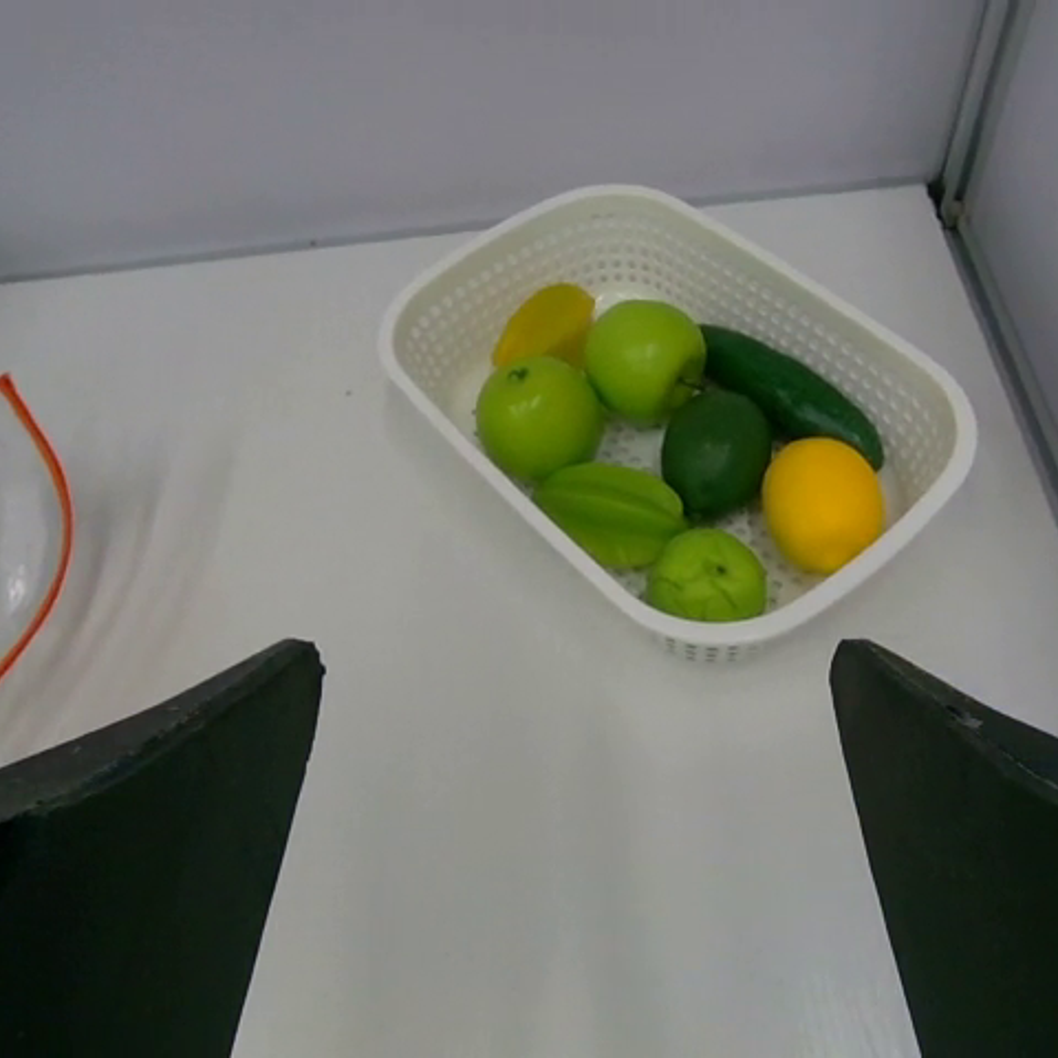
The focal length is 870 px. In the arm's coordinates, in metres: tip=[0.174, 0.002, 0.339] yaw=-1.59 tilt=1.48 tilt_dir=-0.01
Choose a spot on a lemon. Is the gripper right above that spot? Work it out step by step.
Lemon: at (823, 501)
Spot straight below the gripper: (654, 962)
Error right in the picture ≈ 0.106 m
Error up in the picture ≈ 0.221 m
Picture right, in the arm's axes = (cos(yaw), sin(yaw)) = (cos(-1.59), sin(-1.59)) = (-0.019, -1.000)
Picture up, in the arm's axes = (-sin(yaw), cos(yaw)) = (1.000, -0.019)
Move = error right × picture right + error up × picture up = 0.106 × (-0.019, -1.000) + 0.221 × (1.000, -0.019) = (0.219, -0.110) m
Target = tip + move = (0.174, 0.002) + (0.219, -0.110) = (0.393, -0.108) m
Distance to move = √(0.219² + (-0.110)²) = 0.245 m
Lined up (within 0.02 m)? 0.245 ≥ 0.02, so no
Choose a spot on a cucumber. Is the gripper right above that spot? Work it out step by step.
Cucumber: at (803, 406)
Spot straight below the gripper: (654, 962)
Error right in the picture ≈ 0.108 m
Error up in the picture ≈ 0.306 m
Picture right, in the arm's axes = (cos(yaw), sin(yaw)) = (cos(-1.59), sin(-1.59)) = (-0.019, -1.000)
Picture up, in the arm's axes = (-sin(yaw), cos(yaw)) = (1.000, -0.019)
Move = error right × picture right + error up × picture up = 0.108 × (-0.019, -1.000) + 0.306 × (1.000, -0.019) = (0.304, -0.114) m
Target = tip + move = (0.174, 0.002) + (0.304, -0.114) = (0.478, -0.112) m
Distance to move = √(0.304² + (-0.114)²) = 0.325 m
Lined up (within 0.02 m)? 0.325 ≥ 0.02, so no
